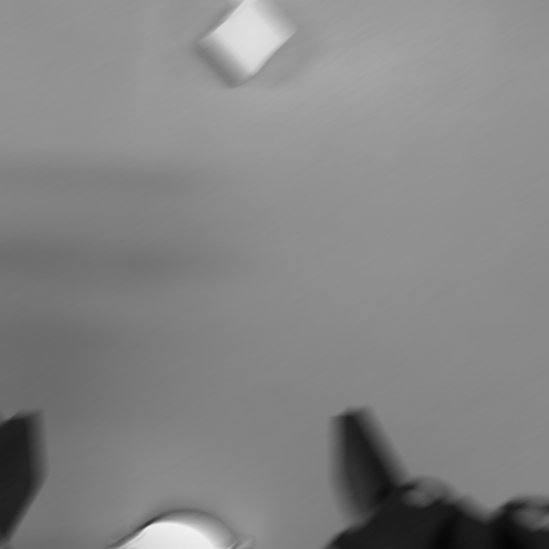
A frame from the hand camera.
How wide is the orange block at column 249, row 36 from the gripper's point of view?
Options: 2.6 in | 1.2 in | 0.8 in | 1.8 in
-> 2.6 in
